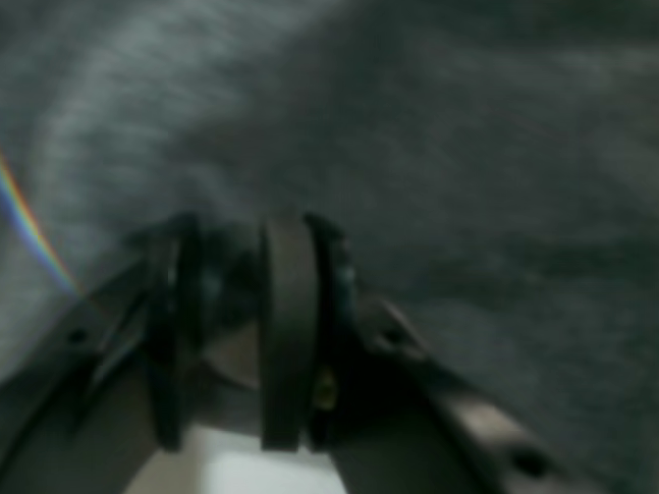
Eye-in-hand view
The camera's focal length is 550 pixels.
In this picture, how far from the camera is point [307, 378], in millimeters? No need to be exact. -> 90
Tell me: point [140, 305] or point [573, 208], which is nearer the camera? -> point [140, 305]
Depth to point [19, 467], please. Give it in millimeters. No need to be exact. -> 56
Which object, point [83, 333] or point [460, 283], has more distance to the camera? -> point [460, 283]
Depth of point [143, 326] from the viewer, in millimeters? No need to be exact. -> 83
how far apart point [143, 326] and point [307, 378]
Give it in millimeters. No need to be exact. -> 28
